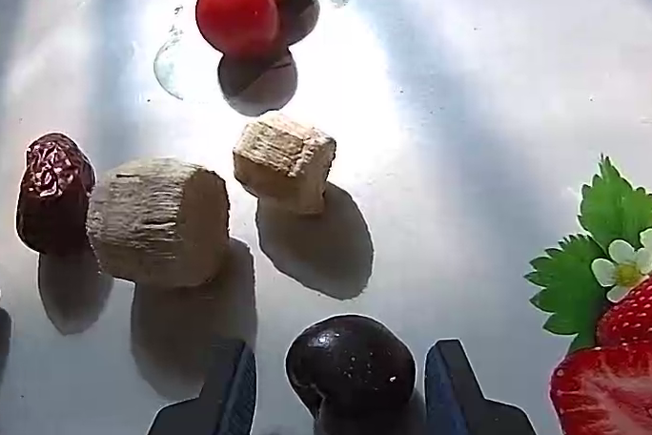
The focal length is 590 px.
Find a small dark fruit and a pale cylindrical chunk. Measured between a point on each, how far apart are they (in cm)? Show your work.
Small dark fruit: at (352, 372), depth: about 11.2 cm
Pale cylindrical chunk: at (155, 221), depth: about 13.2 cm
Gap in the image plane: about 5.4 cm
Depth gap = 13.2 - 11.2 = 2.0 cm
Distance = sqrt(gap in the image plane^2 + depth gap^2) = sqrt(5.4^2 + 2.0^2) = 5.8 cm
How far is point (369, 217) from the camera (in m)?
0.155
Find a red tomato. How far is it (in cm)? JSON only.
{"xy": [235, 10], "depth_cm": 18.9}
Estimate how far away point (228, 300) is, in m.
0.148
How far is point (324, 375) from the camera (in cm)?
11.3
